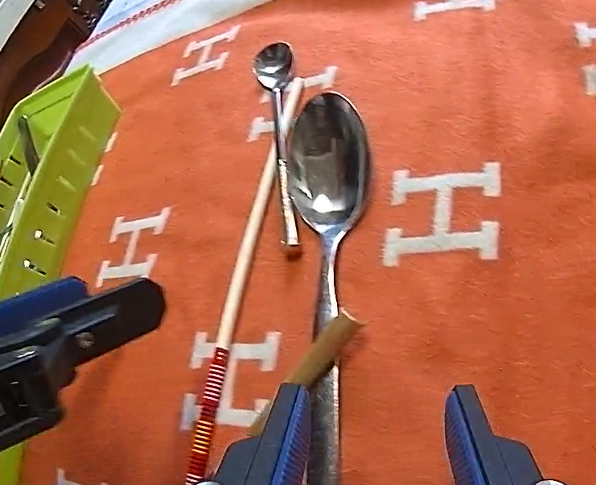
<question>Are the camera and pixel 575,453 separated by more than 30 cm? Answer in JSON.</question>
<answer>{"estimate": false}</answer>
<question>What depth does the camera see pixel 531,388 at? (Unit: cm) Answer in JSON.</question>
<answer>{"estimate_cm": 14.8}</answer>
<question>Can you tell me whether pixel 145,312 or pixel 64,298 is closer to the camera? Answer in JSON.</question>
<answer>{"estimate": "pixel 145,312"}</answer>
<question>What's the camera depth reading for pixel 146,381? (Unit: cm) Answer in JSON.</question>
<answer>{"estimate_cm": 22.9}</answer>
<question>I'd like to know the distance between pixel 383,191 and pixel 146,381. (Unit: cm) Answer in JSON.</question>
<answer>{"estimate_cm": 14.4}</answer>
